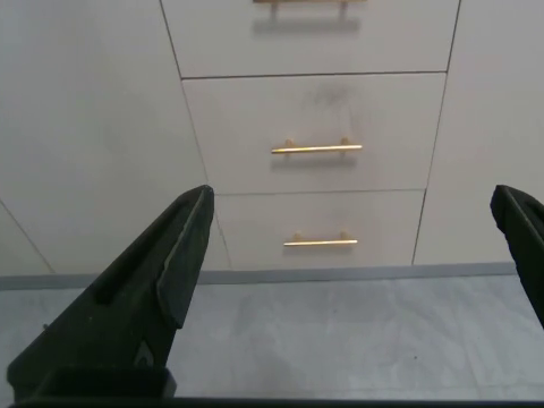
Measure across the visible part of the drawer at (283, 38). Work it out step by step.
Actual span ≈ 39.1 cm
Edge pixels: (172, 38), (451, 38)
Span in pixels = 451 − 172 = 279 px
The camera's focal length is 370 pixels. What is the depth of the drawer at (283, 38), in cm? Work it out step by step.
Distance from the camera = focal length × actual span / span in pixels = 370 × 39.1 / 279 = 51.9 cm
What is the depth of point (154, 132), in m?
0.601
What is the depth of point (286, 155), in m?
0.636
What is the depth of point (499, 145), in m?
0.649
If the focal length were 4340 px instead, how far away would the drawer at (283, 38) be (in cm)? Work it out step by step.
Distance from the camera = focal length × actual span / span in pixels = 4340 × 39.1 / 279 = 608.2 cm
